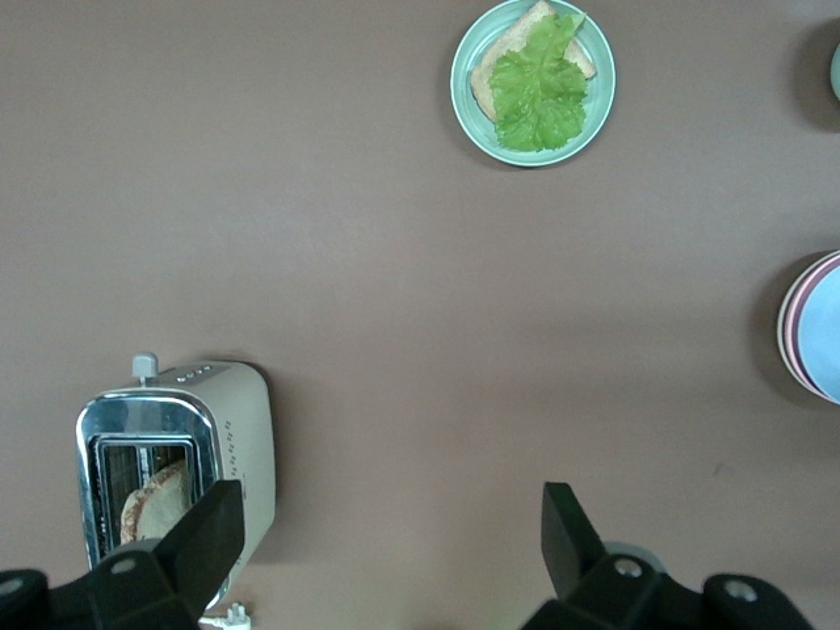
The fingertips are 51 cm off the table.
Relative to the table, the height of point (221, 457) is 16 cm.
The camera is 67 cm above the table.
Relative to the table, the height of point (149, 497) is 21 cm.
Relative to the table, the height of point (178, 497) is 17 cm.
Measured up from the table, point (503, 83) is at 4 cm.
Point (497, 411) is 0 cm above the table.
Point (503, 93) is 3 cm above the table.
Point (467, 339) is 0 cm above the table.
